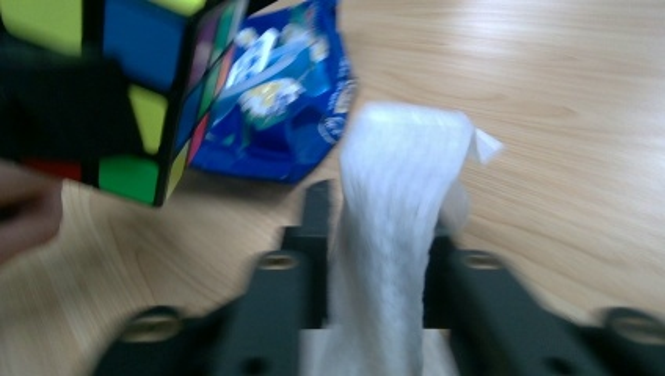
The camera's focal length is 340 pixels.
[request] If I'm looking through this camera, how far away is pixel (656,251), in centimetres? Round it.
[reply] Estimated at 14 cm.
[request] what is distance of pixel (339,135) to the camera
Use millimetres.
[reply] Approximately 234 mm.
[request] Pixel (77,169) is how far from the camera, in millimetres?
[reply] Roughly 89 mm.
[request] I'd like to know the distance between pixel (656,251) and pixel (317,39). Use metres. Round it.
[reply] My estimate is 0.26 m.
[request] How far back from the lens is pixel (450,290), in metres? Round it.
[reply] 0.07 m or so.
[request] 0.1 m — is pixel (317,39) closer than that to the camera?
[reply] Nope
